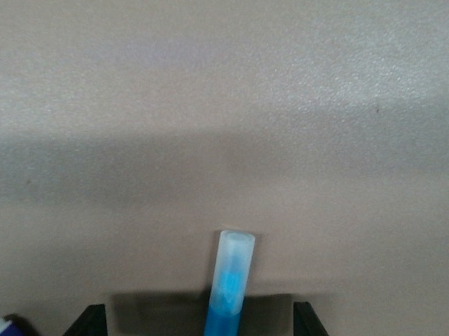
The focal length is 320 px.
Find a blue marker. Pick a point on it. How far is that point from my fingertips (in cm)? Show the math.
Where the fingertips would meet: at (200, 308), depth: about 16.4 cm
Blue marker: at (224, 322), depth: about 14.0 cm
Ahead = object depth - fingertip depth = 14.0 - 16.4 = -2.4 cm
Right of the fingertips: about 1.2 cm
Down from the fingertips: about -0.2 cm
Total distance = sqrt(ahead^2 + right^2 + down^2) = sqrt((-2.4)^2 + 1.2^2 + (-0.2)^2) = 2.7 cm
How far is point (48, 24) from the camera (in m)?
0.13
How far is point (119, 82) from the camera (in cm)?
13.0
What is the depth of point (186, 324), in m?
0.15
